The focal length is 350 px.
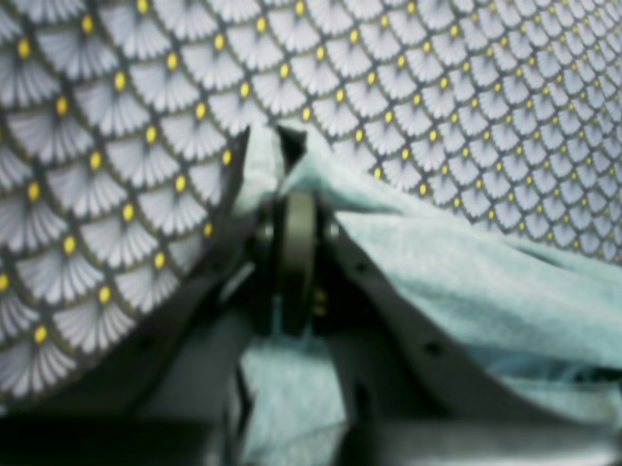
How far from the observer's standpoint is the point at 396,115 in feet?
0.772

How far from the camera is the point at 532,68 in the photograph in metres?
0.295

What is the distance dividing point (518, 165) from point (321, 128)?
17.6 centimetres

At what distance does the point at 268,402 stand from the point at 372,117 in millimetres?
177

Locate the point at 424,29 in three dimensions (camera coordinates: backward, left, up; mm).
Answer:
(-243, -75, 137)

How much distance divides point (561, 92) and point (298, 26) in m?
0.245

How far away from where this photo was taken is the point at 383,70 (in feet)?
0.752

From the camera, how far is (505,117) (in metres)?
0.281

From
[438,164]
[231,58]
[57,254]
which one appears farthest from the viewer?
[438,164]

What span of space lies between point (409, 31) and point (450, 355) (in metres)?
0.235

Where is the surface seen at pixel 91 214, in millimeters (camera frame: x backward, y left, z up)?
(-153, 100, 8)

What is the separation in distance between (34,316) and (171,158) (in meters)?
0.093

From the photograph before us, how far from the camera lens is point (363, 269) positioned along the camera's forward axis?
0.293ft

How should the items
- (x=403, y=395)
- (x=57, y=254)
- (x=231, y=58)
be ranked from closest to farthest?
(x=403, y=395) < (x=57, y=254) < (x=231, y=58)

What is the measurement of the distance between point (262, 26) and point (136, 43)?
67 mm

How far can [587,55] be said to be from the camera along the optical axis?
1.099 ft

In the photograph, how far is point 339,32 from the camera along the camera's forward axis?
8.38 inches

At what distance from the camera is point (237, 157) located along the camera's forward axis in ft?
0.604

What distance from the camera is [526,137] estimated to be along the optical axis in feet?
0.960

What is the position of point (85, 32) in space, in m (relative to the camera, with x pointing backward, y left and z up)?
(-0.153, 0.103, 0.092)

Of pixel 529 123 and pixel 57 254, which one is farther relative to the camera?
pixel 529 123

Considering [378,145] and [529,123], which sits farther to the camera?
[529,123]
